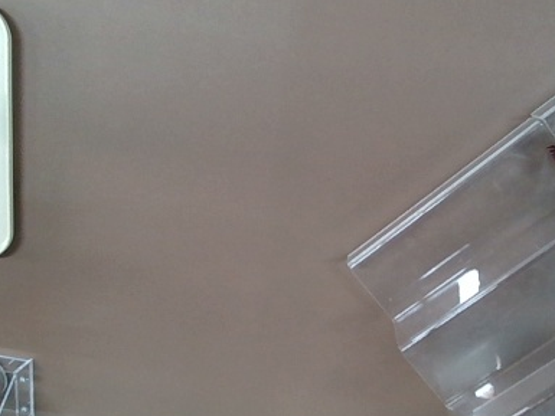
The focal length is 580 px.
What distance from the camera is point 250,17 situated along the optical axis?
553mm

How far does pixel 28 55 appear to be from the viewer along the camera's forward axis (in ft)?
1.94

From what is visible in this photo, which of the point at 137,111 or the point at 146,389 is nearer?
the point at 137,111

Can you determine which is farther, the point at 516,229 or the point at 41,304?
the point at 41,304

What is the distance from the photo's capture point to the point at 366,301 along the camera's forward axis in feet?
1.99

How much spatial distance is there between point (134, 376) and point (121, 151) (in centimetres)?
26.3

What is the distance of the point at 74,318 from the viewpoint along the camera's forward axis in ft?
2.17

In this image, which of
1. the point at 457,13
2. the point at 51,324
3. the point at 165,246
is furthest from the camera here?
the point at 51,324

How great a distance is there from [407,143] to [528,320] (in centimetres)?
23.0

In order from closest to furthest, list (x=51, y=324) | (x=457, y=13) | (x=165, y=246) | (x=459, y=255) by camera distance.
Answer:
(x=457, y=13), (x=459, y=255), (x=165, y=246), (x=51, y=324)

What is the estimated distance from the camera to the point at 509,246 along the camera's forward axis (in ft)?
1.86

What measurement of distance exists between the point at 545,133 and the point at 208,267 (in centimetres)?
36.6

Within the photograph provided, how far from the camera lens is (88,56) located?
23.00 inches

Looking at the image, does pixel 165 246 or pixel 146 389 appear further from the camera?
pixel 146 389

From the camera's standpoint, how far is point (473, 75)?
536 mm

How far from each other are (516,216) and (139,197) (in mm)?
388

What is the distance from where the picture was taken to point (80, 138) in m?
0.61

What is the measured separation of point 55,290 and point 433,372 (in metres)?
0.43

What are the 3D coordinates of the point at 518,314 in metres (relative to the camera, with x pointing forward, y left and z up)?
(0.583, -0.255, -0.113)

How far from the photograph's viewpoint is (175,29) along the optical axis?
0.56 meters

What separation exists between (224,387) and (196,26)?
39.2 centimetres

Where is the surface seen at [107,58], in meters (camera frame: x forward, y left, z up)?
(0.582, 0.163, 0.144)

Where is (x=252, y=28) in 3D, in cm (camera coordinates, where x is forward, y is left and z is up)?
(55.4, 2.2, 16.9)
